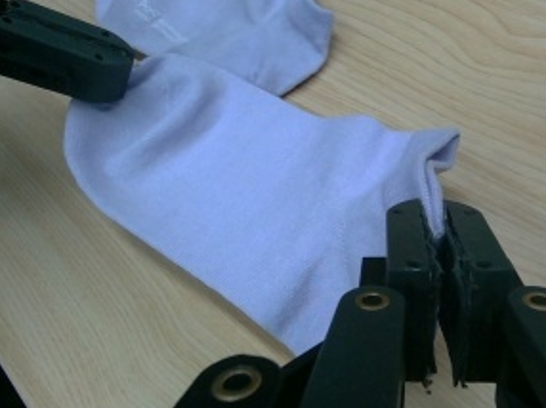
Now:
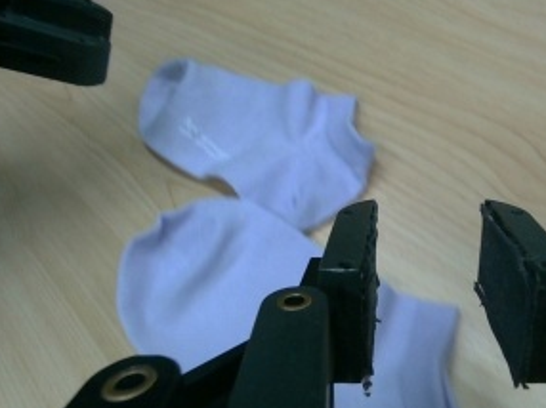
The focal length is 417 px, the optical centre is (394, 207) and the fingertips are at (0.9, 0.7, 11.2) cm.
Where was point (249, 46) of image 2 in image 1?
out of view
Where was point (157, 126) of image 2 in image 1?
[113, 11]
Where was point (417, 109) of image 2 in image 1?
out of view
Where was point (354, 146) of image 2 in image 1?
[313, 17]
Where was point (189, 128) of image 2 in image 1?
[146, 11]
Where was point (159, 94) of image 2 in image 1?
out of view
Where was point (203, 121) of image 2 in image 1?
[160, 3]
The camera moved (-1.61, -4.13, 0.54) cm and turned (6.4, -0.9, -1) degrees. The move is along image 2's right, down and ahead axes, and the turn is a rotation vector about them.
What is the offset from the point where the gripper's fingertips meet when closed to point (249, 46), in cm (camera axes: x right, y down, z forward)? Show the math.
In image 1: out of view, so can't triangulate
Estimated depth ~ 30.8 cm
Right of the camera = (x - centre x) * depth / focal length = (249 - 394) * 30.8 / 417 = -10.7 cm
Down from the camera = (y - centre y) * depth / focal length = (46 - 207) * 30.8 / 417 = -11.9 cm
From the fingertips = (right, down, depth) - fingertips = (-10.7, -11.9, 30.8) - (0.9, 0.7, 11.2) = (-11.6, -12.6, 19.6) cm
Between the fingers? no
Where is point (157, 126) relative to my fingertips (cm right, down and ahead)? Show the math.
In image 1: (113, 11)
Lens distortion: small
With the camera's turn undone = (113, 11) rotated by (-6.4, 0.9, 1) degrees = (137, 62)
Shift in y = 62 - 126 = -64 px
Pixels from centre = 62 - 207 = -145 px
Depth = (focal length * move down - pixels from centre * move ahead) / shift = (417 * (-4.13) - (-145) * 0.54) / (-64) = (-1722.21 - (-78.3)) / (-64) = -1643.91 / (-64) = 25.7 cm
Right of the camera ~ -14.8 cm
Down from the camera ~ -5.0 cm
From the fingertips = (right, down, depth) - fingertips = (-14.8, -5.0, 25.7) - (0.9, 0.7, 11.2) = (-15.7, -5.7, 14.5) cm
Between the fingers? no
